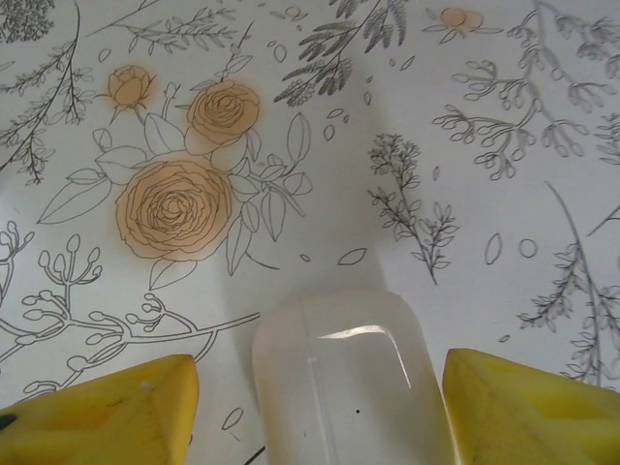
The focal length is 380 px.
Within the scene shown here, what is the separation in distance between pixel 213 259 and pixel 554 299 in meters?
0.106

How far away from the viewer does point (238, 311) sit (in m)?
0.114

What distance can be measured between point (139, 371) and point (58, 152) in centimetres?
9.6

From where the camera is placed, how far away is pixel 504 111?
14.0 cm

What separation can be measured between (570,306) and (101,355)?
141mm

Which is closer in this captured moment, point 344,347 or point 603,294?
point 344,347

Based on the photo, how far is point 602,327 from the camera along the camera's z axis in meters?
0.112

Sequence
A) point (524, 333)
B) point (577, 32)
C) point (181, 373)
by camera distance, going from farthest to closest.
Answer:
point (577, 32), point (524, 333), point (181, 373)

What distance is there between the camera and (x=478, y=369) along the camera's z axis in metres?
0.073

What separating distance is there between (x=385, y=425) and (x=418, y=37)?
5.66 inches

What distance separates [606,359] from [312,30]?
155 mm

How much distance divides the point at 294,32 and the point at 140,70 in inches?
2.48

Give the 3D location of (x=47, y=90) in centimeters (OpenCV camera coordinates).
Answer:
(-10.2, -5.5, 14.4)

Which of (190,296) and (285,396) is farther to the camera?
(190,296)

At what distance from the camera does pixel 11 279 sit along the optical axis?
0.117 m

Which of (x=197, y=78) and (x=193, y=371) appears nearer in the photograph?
(x=193, y=371)

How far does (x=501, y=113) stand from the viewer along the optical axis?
5.50 inches

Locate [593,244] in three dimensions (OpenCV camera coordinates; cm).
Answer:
(9.1, 0.4, 12.1)

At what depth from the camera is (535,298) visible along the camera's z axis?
11.5 centimetres

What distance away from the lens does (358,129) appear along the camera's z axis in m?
0.137

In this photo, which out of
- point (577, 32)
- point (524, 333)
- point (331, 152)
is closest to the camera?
point (524, 333)

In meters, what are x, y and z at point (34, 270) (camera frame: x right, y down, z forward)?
(-0.088, 0.012, 0.118)

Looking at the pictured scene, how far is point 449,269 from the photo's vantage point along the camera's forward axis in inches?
4.65
